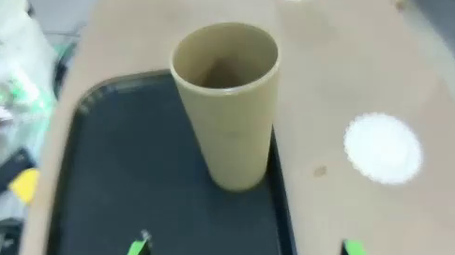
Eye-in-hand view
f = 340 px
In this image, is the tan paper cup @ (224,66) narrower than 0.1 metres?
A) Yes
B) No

A)

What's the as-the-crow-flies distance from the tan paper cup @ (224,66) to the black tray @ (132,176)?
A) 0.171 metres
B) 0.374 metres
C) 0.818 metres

A)

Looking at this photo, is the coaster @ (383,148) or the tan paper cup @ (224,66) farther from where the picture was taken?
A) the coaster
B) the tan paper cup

A)

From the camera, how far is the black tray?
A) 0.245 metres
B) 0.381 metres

B)

